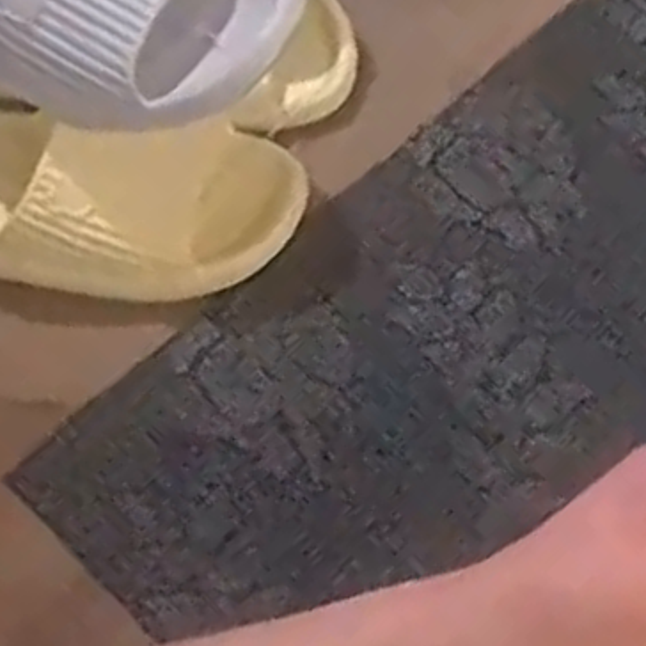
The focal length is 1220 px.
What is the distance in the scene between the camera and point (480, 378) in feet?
1.884

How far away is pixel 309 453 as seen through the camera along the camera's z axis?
56.6 centimetres

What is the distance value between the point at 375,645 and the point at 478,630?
3.7 cm

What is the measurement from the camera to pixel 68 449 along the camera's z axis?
1.897ft

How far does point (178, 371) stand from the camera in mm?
591

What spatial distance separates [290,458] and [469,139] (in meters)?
0.202

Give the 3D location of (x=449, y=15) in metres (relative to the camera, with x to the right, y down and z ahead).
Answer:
(0.075, -0.183, 0.711)

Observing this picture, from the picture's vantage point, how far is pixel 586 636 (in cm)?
43.6

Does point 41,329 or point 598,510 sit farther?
point 41,329

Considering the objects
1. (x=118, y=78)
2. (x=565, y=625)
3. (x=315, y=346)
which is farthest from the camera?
(x=315, y=346)

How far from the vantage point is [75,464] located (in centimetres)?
57.5

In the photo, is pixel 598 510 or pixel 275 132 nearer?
pixel 598 510

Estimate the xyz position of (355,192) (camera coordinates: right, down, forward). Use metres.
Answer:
(0.017, -0.069, 0.639)

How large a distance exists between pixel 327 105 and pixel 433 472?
8.90 inches

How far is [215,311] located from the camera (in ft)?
1.993

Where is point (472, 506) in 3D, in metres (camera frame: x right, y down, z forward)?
(0.066, 0.081, 0.542)

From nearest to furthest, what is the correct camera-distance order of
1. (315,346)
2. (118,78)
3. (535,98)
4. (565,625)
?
1. (565,625)
2. (118,78)
3. (315,346)
4. (535,98)

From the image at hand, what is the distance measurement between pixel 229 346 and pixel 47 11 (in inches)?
6.99

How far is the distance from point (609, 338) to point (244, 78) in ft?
0.696

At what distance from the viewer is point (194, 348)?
59.7 centimetres

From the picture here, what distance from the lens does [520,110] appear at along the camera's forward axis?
653mm

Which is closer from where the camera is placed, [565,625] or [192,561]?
[565,625]

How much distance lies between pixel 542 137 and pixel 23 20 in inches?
10.69
